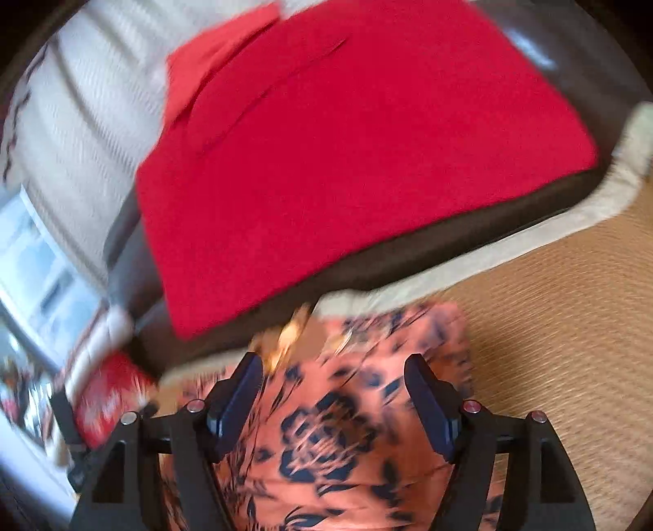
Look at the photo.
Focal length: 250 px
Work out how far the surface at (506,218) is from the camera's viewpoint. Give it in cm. 20.1 cm
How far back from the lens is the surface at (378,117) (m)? 0.217 m
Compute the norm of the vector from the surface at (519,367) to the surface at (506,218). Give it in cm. 15.2 cm
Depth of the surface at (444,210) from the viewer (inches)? 8.5 in
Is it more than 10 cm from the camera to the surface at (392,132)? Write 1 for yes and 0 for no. 1
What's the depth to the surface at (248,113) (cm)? 27.0 cm
